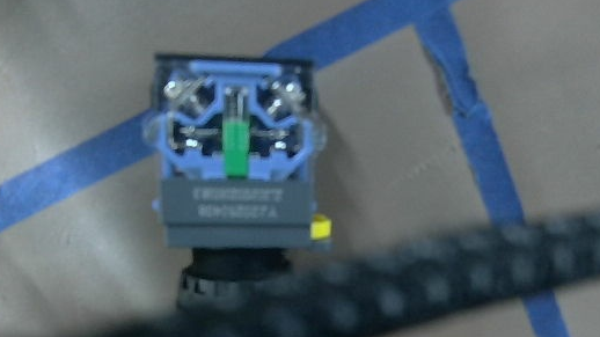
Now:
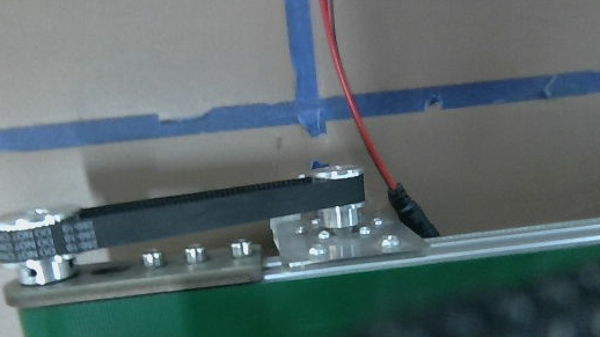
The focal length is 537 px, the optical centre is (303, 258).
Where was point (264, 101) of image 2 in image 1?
out of view
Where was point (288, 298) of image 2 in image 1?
out of view
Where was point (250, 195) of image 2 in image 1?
out of view
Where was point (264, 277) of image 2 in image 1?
out of view
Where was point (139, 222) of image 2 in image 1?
out of view
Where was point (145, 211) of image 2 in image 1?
out of view
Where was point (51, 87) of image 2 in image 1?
out of view
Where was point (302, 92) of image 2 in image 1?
out of view
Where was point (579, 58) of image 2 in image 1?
out of view
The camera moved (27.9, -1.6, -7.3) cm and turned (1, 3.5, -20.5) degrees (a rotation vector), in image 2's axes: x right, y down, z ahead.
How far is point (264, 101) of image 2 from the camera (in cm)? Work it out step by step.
In image 1: out of view, so can't triangulate
Depth ≈ 22.4 cm
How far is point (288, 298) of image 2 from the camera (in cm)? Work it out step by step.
In image 1: out of view, so can't triangulate
Depth ≈ 17.5 cm
